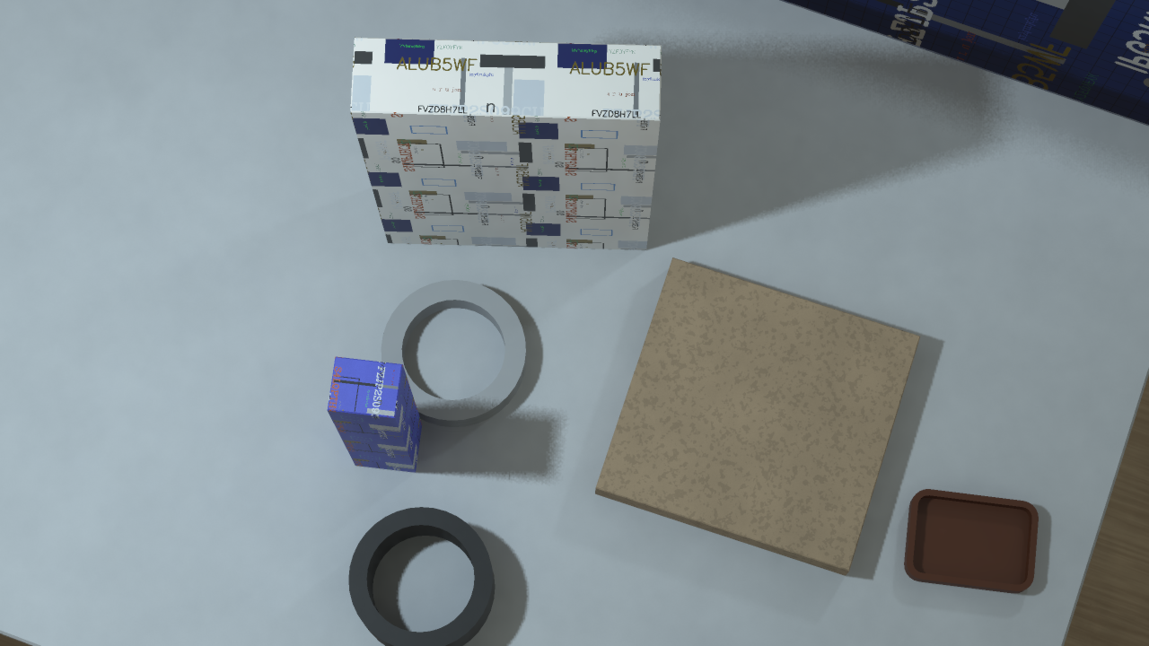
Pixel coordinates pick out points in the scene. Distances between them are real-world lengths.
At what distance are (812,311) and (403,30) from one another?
0.386 metres

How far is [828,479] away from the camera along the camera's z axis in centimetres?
163.3

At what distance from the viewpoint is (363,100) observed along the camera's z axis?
1423 mm

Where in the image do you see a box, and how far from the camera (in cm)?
[758, 416], 164.5 cm

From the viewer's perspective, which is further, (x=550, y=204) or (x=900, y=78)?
(x=900, y=78)

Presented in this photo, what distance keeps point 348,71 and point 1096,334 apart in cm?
60.2

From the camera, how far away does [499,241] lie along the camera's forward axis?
169.2 centimetres

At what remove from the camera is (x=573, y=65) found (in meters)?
1.428

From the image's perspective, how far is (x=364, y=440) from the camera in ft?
5.117

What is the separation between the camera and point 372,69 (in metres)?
1.428

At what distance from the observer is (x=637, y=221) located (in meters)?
1.631

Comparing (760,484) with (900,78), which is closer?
(760,484)

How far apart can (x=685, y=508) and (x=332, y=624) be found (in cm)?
26.9

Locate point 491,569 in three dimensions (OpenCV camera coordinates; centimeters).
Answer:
(-5.9, 17.4, 159.5)

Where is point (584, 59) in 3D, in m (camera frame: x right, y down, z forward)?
(0.007, -0.167, 1.429)

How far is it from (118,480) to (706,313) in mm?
449

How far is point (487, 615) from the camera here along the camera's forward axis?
163.1 cm
